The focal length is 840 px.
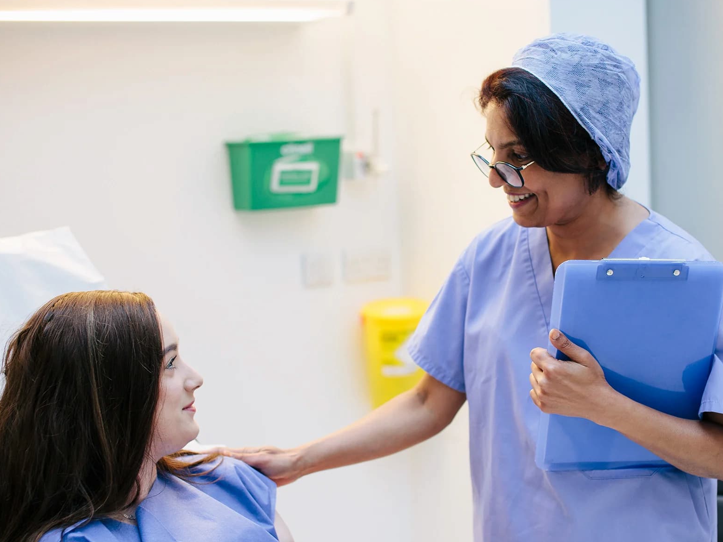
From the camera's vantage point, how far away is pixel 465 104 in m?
2.27

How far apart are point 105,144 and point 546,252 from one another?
1.22 m

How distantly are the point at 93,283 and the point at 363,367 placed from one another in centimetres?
111

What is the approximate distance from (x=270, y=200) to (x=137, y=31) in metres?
0.53

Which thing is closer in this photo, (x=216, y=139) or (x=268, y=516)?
(x=268, y=516)

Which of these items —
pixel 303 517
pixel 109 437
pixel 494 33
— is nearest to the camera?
pixel 109 437

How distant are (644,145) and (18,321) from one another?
1435 mm

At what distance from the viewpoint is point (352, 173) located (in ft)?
8.15

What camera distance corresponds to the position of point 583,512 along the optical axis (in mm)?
1319

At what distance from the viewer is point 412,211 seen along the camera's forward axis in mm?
2555

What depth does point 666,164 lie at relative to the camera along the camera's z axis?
6.59ft

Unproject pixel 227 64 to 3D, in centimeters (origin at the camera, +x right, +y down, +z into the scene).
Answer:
(-36, -55, 227)

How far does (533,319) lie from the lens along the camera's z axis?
142 centimetres

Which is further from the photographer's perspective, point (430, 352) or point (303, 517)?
point (303, 517)

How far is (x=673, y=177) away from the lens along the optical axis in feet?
6.55

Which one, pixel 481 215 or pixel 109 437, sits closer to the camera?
pixel 109 437

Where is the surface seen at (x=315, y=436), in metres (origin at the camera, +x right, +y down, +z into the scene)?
(-0.14, 0.50, 2.53)

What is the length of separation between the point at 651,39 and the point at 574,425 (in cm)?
114

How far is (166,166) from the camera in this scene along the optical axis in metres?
2.21

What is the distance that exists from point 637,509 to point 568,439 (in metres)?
0.16

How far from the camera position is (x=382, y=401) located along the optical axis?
2.49 metres

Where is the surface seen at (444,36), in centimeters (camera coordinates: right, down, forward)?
(23, -64, 230)

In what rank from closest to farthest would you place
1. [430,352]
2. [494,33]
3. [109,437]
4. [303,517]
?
[109,437], [430,352], [494,33], [303,517]
